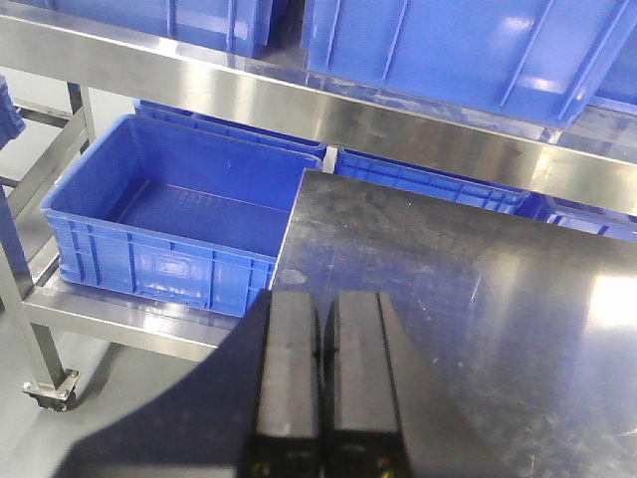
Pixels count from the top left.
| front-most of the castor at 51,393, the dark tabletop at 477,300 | the dark tabletop |
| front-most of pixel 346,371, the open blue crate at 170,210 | pixel 346,371 |
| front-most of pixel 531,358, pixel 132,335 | pixel 531,358 |
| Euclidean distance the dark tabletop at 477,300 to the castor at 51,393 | 813 mm |
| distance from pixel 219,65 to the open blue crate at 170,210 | 503 mm |
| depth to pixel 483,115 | 471 mm |
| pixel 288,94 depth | 456 mm |
